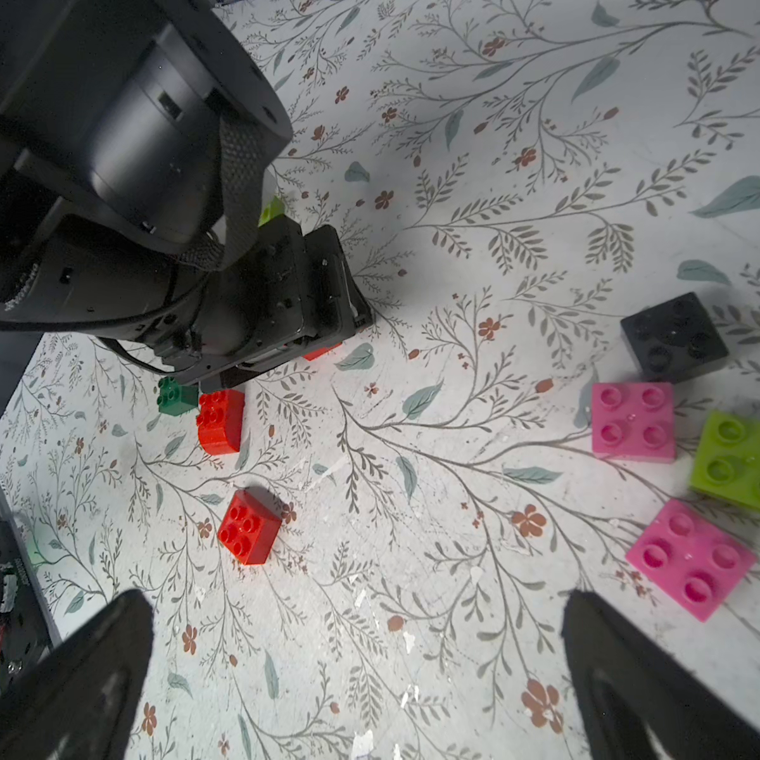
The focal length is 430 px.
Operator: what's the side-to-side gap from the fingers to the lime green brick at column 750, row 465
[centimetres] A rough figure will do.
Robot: That's 15 centimetres to the right.
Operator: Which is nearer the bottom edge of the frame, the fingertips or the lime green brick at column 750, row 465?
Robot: The fingertips are closer to the bottom edge than the lime green brick at column 750, row 465.
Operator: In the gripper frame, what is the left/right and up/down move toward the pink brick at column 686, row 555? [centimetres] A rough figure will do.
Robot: Move 13 centimetres to the right and 5 centimetres down.
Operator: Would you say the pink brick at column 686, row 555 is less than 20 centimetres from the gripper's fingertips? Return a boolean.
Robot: True
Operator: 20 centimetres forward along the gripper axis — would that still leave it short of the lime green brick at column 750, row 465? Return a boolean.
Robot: False
